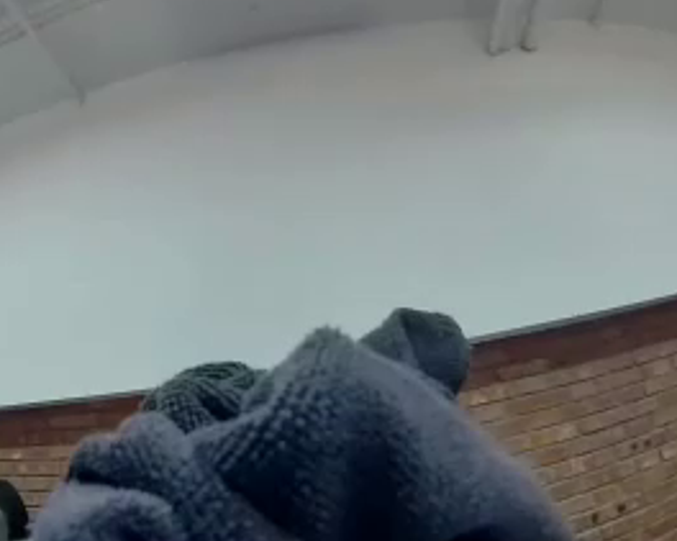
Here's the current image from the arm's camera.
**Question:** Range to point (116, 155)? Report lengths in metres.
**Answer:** Approximately 1.57 m.

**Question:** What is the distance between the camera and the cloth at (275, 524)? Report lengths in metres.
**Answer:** Depth: 0.06 m.

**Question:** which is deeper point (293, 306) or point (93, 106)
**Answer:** Point (93, 106) is further away.

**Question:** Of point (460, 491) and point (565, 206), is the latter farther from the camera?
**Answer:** yes

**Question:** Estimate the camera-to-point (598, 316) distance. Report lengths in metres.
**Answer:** Looks like 1.23 m.

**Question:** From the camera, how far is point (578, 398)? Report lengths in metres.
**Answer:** Looks like 1.20 m.

